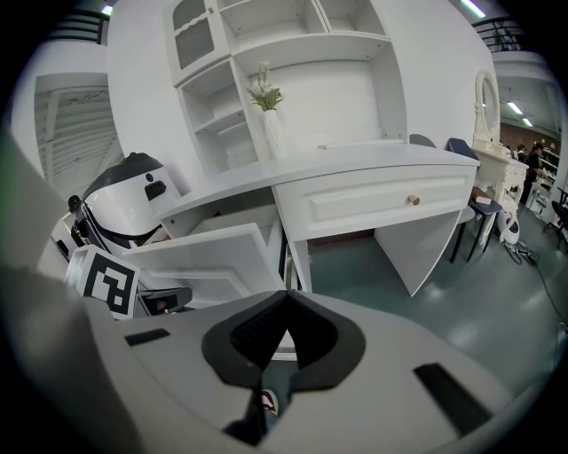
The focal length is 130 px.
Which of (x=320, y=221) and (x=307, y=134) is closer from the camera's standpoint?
(x=320, y=221)

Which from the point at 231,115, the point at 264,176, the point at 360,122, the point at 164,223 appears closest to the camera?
the point at 264,176

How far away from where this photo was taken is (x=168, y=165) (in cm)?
76.3

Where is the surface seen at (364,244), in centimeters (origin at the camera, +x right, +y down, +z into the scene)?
(62.5, 14.2, 100.9)

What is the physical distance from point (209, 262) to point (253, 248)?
7.8 centimetres

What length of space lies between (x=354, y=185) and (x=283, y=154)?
420mm

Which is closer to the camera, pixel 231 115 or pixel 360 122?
pixel 231 115

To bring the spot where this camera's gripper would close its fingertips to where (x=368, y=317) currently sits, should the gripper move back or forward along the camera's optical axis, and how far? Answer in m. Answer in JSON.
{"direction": "back", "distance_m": 0.048}

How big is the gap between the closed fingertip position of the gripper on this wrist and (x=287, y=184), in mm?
193

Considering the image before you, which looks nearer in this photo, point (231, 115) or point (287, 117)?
point (231, 115)

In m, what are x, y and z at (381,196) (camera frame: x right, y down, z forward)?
(0.199, -0.066, 0.250)

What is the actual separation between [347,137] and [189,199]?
847 mm

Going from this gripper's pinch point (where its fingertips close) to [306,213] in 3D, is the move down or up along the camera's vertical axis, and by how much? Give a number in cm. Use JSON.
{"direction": "up", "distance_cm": 8.2}

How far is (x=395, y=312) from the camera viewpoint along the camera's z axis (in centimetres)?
55.4

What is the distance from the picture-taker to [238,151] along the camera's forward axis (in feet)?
2.415

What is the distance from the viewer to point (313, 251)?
1.084m

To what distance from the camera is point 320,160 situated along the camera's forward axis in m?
0.281

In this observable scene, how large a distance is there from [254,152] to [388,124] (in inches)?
31.62

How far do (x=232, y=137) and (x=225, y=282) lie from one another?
2.743ft

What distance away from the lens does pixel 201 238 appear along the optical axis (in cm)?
14.9

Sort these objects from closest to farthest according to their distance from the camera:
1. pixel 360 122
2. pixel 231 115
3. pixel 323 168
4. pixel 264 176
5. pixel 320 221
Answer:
pixel 323 168, pixel 264 176, pixel 320 221, pixel 231 115, pixel 360 122

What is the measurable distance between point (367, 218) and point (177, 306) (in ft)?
1.338

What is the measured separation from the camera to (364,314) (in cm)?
6.3

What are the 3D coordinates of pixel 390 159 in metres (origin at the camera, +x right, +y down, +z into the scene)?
(0.214, -0.141, 0.221)

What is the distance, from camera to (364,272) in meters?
0.815

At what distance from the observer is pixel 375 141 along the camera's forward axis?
50.2 centimetres

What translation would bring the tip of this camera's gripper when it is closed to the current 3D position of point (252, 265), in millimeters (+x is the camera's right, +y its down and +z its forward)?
(-39, -3, 60)
